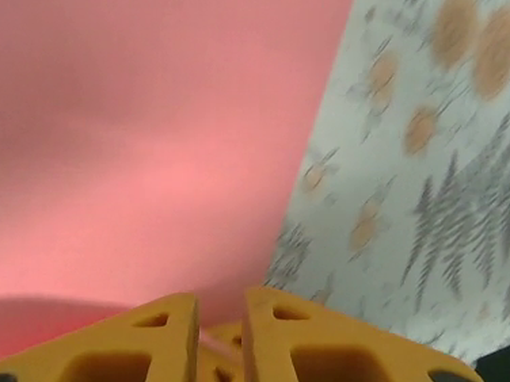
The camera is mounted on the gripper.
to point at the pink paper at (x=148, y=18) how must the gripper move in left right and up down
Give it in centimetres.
Approximately 1.6 centimetres left and 4.1 centimetres up.
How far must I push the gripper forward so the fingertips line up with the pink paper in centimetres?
That'd be 4.4 centimetres.
